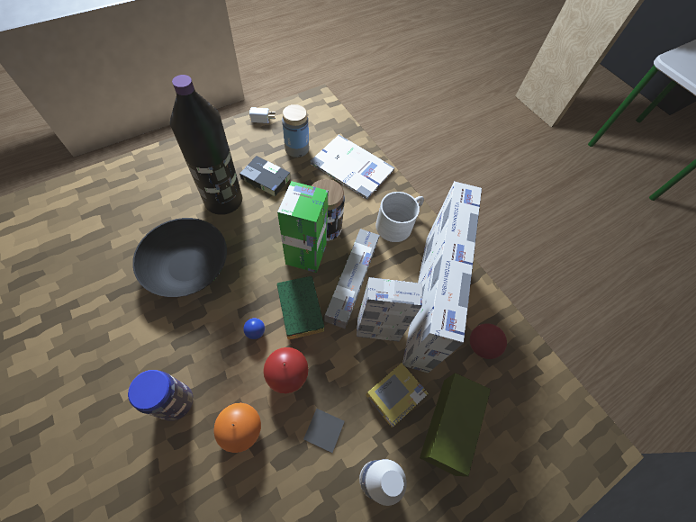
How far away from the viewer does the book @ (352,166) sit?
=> 950 millimetres
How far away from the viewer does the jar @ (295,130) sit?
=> 881 millimetres
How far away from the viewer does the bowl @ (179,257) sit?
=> 804 millimetres
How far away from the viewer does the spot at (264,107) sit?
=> 1040 millimetres
